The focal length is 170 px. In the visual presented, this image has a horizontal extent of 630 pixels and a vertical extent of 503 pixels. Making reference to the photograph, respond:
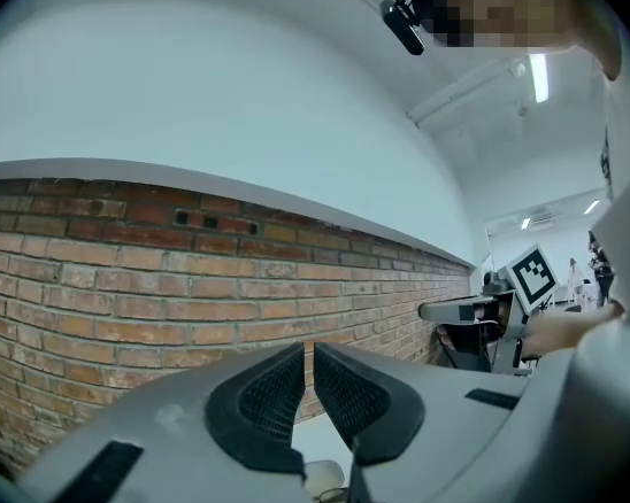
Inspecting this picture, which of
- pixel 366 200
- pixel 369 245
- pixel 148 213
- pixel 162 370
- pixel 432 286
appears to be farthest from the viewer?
pixel 432 286

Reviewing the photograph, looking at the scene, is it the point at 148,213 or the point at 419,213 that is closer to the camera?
the point at 148,213

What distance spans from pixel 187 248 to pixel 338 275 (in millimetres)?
490

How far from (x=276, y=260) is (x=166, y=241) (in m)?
0.302

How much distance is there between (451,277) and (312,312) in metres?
1.668

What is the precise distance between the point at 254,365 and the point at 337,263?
1.903 ft

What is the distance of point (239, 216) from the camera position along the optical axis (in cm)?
46.4

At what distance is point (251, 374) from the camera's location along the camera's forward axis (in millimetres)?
62

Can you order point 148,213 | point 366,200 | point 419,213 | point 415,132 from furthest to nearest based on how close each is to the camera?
1. point 415,132
2. point 419,213
3. point 366,200
4. point 148,213

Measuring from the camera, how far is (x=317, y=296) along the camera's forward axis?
563 millimetres

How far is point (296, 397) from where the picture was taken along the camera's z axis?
0.083 meters

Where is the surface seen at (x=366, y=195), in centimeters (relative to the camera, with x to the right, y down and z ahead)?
(17.9, -19.5, 58.5)

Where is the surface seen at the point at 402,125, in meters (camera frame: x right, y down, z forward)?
(0.702, -0.997, 1.140)

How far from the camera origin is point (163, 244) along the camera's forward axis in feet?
1.108

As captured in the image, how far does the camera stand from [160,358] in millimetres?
276

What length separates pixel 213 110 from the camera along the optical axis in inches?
12.63

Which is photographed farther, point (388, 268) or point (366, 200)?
point (388, 268)

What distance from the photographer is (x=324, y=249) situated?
617mm

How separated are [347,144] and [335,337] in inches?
27.83

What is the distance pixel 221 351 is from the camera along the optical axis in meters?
0.363

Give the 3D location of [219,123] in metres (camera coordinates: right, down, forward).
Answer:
(-0.222, -0.308, 0.326)

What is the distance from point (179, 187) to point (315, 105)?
554 millimetres

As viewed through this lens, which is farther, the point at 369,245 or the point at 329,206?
the point at 369,245
